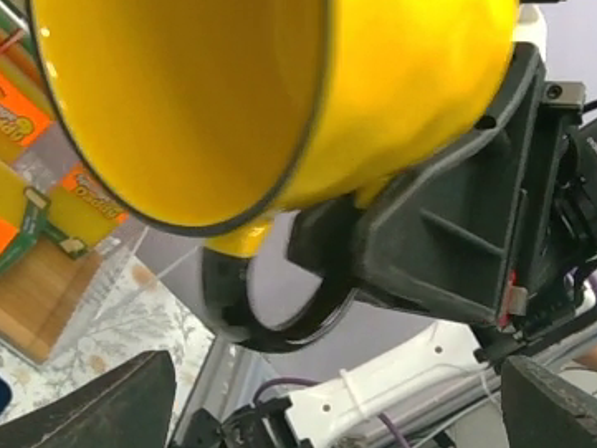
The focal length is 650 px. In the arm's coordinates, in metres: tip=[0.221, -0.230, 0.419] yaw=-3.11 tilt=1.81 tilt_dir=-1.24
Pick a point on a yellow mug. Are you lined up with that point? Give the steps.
Yellow mug: at (260, 48)
Spot straight below the gripper: below the picture
Offset right in the picture ≈ -0.059 m
Offset up in the picture ≈ 0.065 m
Picture right, in the arm's axes = (cos(yaw), sin(yaw)) = (cos(-3.11), sin(-3.11)) = (-1.000, -0.032)
Picture up, in the arm's axes = (-sin(yaw), cos(yaw)) = (0.032, -1.000)
Move = offset right × picture right + offset up × picture up = -0.059 × (-1.000, -0.032) + 0.065 × (0.032, -1.000) = (0.061, -0.063) m
Goal = tip + move = (0.221, -0.230) + (0.061, -0.063) = (0.282, -0.293) m
Distance to move = √(0.061² + (-0.063)²) = 0.088 m
Lined up (within 0.02 m)? 0.088 ≥ 0.02, so no
